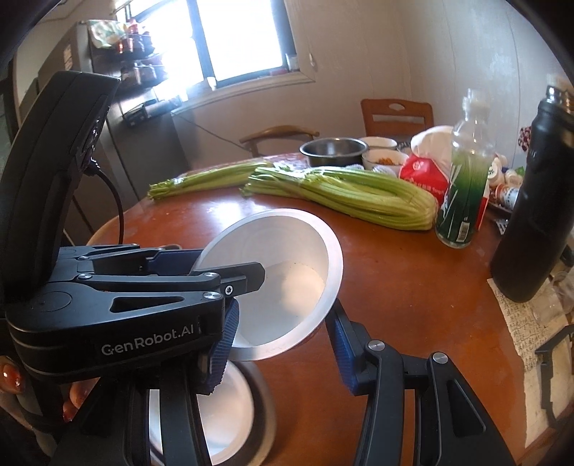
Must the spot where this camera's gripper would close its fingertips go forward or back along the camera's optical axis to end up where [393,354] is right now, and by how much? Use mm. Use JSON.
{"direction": "back", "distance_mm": 61}

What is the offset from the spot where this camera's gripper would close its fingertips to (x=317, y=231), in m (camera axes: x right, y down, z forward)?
(0.020, -0.045, 0.005)

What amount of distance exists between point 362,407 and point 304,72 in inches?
55.25

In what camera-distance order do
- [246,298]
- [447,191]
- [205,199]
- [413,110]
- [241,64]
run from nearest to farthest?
[246,298]
[447,191]
[205,199]
[413,110]
[241,64]

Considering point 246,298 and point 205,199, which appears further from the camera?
point 205,199

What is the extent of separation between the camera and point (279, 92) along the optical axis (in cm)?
107.0

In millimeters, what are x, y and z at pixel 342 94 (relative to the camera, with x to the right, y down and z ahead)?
(348, -882, 1041)

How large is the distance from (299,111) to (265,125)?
22.9 cm

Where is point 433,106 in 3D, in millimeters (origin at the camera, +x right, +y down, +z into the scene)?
(797, -736, 795)

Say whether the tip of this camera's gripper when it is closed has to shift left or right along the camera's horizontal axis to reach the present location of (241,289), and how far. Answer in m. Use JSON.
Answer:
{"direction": "left", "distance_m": 0.024}

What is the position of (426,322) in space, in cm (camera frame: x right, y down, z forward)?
(16.0, 8.7, 20.0)

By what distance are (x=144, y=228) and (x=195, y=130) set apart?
1048 millimetres

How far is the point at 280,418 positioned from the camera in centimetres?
15.9

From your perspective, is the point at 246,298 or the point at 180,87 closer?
the point at 246,298

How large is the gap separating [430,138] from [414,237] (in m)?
0.186

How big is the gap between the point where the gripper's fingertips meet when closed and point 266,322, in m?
0.028

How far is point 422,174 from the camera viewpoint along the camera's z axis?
31.7 cm

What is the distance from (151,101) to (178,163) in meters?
0.500

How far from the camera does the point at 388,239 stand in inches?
12.17

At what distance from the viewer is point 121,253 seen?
11.6 centimetres

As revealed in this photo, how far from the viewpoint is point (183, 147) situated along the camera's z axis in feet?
4.234

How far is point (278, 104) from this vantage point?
111.6cm

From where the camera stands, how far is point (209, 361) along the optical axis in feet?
0.226

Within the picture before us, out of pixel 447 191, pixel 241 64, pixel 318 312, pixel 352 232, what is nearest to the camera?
pixel 318 312

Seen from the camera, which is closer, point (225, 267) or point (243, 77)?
point (225, 267)

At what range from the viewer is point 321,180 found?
37.8cm

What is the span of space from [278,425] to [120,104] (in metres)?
1.264
